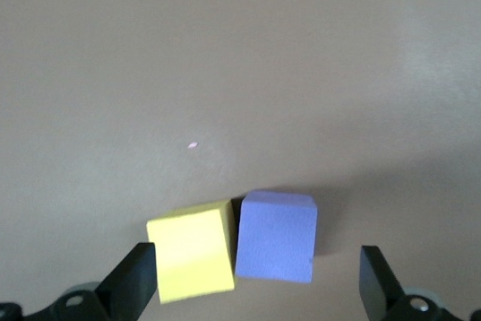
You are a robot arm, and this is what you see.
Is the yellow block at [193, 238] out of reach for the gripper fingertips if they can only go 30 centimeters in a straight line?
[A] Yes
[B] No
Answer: B
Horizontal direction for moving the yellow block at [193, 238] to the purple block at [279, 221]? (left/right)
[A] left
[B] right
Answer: B
